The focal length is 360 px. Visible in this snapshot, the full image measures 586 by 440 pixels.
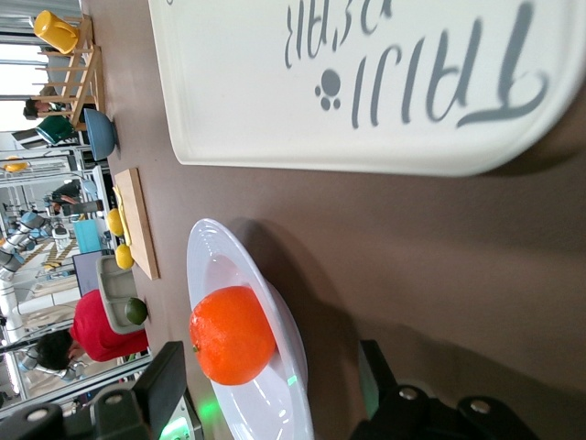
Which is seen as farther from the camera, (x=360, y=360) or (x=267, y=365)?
(x=267, y=365)

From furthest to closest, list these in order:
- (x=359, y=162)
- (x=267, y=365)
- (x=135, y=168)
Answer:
1. (x=135, y=168)
2. (x=267, y=365)
3. (x=359, y=162)

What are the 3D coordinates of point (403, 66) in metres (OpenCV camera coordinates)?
(0.041, -0.059, 0.134)

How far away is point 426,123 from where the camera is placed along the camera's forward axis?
0.429 ft

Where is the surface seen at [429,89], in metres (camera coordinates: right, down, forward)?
(0.048, -0.047, 0.126)

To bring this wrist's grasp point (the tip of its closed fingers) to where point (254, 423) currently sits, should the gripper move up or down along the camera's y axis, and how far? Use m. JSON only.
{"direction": "down", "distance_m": 0.118}

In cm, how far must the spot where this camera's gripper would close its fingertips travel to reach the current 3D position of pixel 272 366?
14.0

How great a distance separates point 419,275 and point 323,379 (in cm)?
12.7

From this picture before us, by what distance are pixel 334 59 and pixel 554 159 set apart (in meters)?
0.103

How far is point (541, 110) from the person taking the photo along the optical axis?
3.81 inches

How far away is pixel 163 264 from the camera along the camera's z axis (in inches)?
27.23

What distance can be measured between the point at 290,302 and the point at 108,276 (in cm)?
156.0

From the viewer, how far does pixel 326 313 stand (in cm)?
22.0

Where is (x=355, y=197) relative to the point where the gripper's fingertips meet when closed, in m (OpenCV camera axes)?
(0.041, -0.072, 0.013)

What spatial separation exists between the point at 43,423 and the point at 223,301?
169 mm

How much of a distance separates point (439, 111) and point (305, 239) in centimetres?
12.1

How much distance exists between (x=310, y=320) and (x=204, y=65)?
22.6 cm

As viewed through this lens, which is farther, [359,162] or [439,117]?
[359,162]

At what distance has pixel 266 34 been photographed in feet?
0.688

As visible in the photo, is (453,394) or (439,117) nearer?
(439,117)

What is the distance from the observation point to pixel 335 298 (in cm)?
20.9

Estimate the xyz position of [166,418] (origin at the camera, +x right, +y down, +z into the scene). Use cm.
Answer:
(-4.8, 7.3, 13.0)

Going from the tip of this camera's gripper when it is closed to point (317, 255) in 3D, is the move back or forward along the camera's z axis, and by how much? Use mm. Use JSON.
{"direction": "forward", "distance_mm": 53}

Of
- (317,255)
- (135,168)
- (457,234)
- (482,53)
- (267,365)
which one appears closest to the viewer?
(482,53)

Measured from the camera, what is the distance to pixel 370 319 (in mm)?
185

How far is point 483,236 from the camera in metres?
0.123

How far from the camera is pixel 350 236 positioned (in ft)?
0.611
